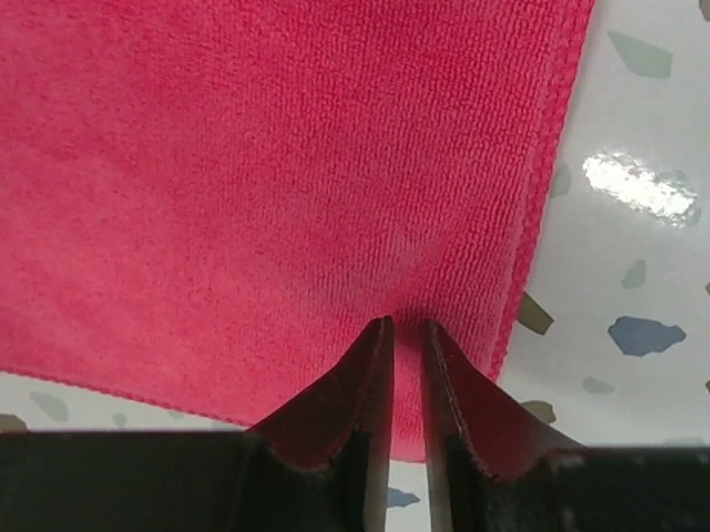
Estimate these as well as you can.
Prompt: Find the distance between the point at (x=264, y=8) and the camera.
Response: 13.0 cm

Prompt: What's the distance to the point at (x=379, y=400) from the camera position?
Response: 11.9 cm

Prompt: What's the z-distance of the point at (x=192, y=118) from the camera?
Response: 14.7 cm

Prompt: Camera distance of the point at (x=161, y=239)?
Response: 16.6 cm

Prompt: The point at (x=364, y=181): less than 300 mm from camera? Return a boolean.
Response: true

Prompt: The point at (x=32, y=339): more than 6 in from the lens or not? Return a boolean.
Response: true

